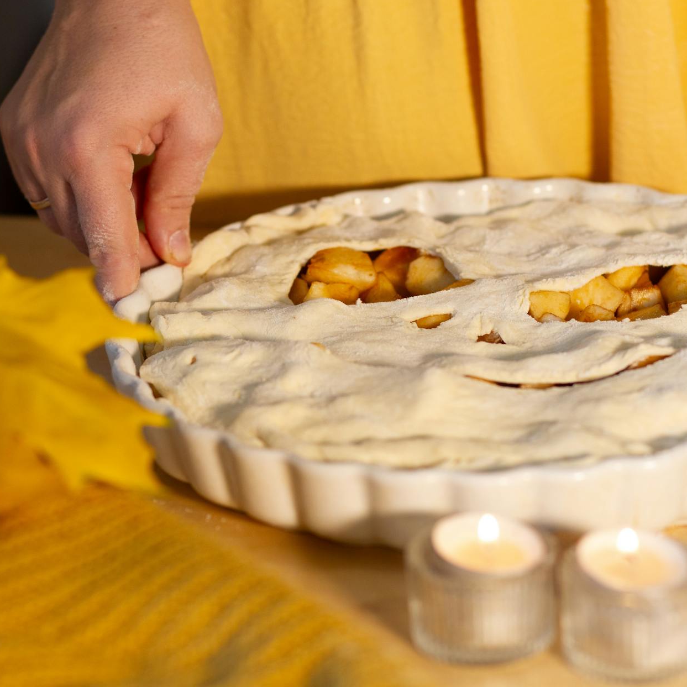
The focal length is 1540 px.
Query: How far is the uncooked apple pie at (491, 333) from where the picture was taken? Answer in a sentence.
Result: Measured from the camera, the uncooked apple pie at (491, 333) is 0.627 m away.
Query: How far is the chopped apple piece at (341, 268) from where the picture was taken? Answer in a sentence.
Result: Measured from the camera, the chopped apple piece at (341, 268) is 0.687 m away.
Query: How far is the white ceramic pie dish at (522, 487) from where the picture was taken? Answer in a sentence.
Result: Measured from the camera, the white ceramic pie dish at (522, 487) is 0.520 m away.
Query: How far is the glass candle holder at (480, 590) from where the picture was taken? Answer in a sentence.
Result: Measured from the camera, the glass candle holder at (480, 590) is 0.478 m away.
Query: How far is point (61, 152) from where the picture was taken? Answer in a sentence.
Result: Measured from the camera, point (61, 152) is 0.645 m away.
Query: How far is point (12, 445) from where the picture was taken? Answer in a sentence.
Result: Measured from the camera, point (12, 445) is 0.474 m away.
